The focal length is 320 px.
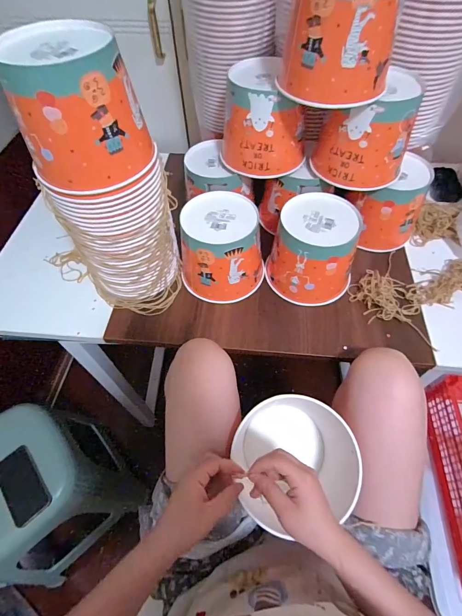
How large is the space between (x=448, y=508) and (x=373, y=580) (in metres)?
0.606

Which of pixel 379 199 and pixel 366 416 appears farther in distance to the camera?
pixel 379 199

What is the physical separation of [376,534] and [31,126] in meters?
0.644

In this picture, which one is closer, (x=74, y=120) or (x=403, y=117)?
(x=74, y=120)

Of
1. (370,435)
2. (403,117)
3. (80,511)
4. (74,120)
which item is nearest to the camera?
(74,120)

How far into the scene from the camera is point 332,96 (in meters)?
0.439

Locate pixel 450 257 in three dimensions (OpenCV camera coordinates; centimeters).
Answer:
(44.2, -10.1, 64.5)

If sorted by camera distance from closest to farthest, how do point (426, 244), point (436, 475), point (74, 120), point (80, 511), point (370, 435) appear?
point (74, 120) → point (370, 435) → point (426, 244) → point (436, 475) → point (80, 511)

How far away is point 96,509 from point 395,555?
946 mm

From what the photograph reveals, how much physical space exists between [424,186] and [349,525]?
21.97 inches

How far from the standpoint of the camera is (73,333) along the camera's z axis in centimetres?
57.0

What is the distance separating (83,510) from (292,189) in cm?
111.1

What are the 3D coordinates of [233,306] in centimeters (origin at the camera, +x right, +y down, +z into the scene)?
(0.6, -0.2, 60.3)

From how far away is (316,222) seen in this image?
53.2cm

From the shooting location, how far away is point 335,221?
0.527m

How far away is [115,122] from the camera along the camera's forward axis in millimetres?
377

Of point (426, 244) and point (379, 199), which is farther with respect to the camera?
point (426, 244)

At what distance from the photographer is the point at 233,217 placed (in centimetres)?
54.2

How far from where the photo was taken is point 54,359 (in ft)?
4.382

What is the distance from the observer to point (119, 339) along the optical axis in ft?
1.864

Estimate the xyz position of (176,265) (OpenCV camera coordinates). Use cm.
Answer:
(-10.6, -8.1, 61.7)

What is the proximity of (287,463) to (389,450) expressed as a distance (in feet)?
0.506

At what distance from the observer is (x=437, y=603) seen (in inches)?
27.41
